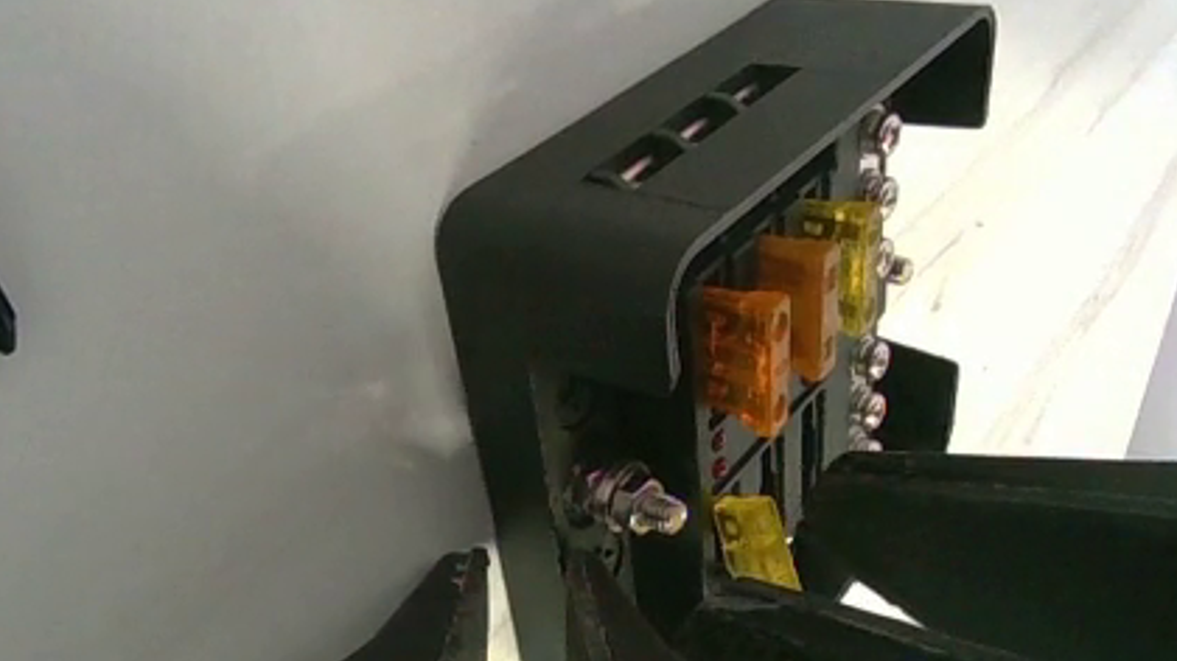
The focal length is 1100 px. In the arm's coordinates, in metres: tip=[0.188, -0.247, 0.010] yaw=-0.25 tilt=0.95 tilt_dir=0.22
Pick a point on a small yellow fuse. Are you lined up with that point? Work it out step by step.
Small yellow fuse: pixel (844, 217)
Spot straight below the gripper: (478, 562)
Gap right in the picture ≈ 0.042 m
Gap up in the picture ≈ 0.043 m
Picture right, in the arm's axes = (cos(yaw), sin(yaw)) = (cos(-0.25), sin(-0.25)) = (0.969, -0.247)
Picture up, in the arm's axes = (-sin(yaw), cos(yaw)) = (0.247, 0.969)
Move = gap right × picture right + gap up × picture up = 0.042 × (0.969, -0.247) + 0.043 × (0.247, 0.969) = (0.051, 0.031) m
Target = tip + move = (0.188, -0.247) + (0.051, 0.031) = (0.239, -0.216) m
Distance to move = √(0.051² + 0.031²) = 0.060 m
Lined up (within 0.02 m)? 0.060 ≥ 0.02, so no
